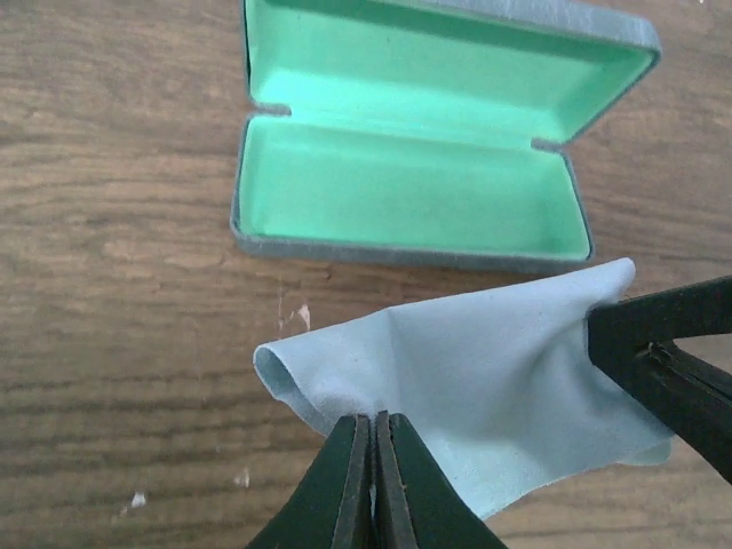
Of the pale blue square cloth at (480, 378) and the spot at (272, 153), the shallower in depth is the pale blue square cloth at (480, 378).
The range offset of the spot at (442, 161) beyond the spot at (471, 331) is 11.4 centimetres.
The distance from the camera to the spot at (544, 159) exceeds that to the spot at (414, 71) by 4.5 centimetres.
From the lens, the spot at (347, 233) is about 20.2 centimetres away.
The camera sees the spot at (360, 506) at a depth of 6.2 centimetres.
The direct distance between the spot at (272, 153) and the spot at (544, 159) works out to 13.7 centimetres.
